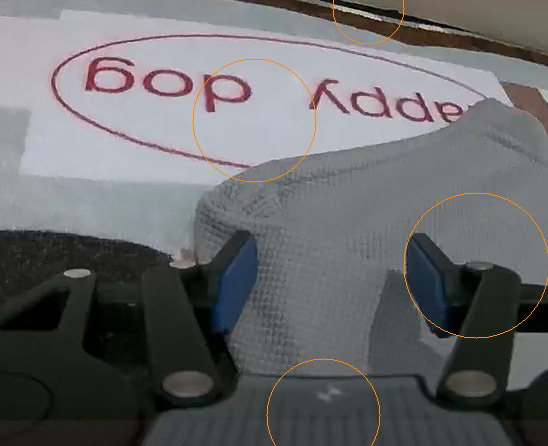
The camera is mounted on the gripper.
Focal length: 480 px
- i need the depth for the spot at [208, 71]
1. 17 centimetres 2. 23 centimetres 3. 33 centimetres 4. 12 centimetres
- 2
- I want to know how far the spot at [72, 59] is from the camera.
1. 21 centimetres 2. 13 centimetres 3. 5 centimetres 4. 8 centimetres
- 1
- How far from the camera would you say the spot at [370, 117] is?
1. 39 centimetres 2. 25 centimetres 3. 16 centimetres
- 2
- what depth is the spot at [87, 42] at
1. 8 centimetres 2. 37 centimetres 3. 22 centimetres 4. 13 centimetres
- 3
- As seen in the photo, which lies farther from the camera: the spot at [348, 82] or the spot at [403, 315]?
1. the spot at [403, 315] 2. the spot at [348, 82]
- 2
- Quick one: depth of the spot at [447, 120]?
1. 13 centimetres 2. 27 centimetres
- 2
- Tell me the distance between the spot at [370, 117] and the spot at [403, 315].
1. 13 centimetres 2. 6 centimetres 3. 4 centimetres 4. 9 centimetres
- 1
